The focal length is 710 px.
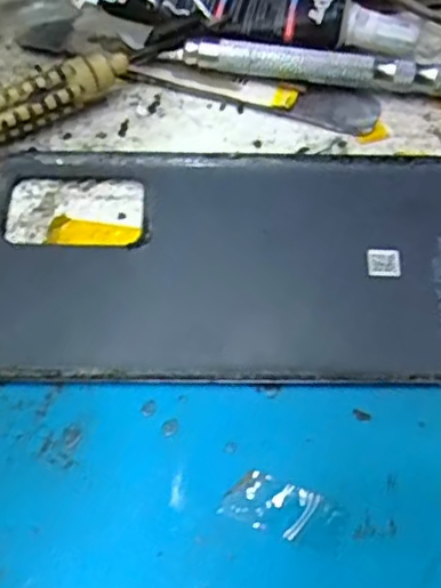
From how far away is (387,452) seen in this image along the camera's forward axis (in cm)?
16.3

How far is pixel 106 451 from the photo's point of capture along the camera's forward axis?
0.163 m

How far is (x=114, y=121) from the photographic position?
8.63 inches

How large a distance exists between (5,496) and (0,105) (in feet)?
0.349

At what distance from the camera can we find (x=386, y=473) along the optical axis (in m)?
0.160

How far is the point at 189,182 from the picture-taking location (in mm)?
201

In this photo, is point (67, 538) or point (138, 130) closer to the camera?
point (67, 538)

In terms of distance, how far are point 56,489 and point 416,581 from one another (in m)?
0.082

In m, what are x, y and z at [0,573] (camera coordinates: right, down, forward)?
(-0.047, 0.060, 0.148)

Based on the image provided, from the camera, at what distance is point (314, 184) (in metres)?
0.199

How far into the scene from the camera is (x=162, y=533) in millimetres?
153

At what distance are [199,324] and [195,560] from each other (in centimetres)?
5.8

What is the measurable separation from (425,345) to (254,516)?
61 millimetres

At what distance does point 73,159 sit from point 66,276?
3.9cm

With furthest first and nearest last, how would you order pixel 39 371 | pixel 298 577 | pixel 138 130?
pixel 138 130 > pixel 39 371 > pixel 298 577

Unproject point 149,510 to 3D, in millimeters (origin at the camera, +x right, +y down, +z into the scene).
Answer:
(-16, 49, 156)

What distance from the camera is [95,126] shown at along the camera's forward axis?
0.716ft

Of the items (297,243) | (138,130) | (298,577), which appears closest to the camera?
(298,577)

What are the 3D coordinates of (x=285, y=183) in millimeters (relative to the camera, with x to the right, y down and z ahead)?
(18, -31, 199)

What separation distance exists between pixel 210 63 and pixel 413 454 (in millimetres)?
131

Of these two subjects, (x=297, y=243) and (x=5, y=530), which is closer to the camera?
(x=5, y=530)

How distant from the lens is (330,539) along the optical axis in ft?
0.500

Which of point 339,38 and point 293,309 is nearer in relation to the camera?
point 293,309
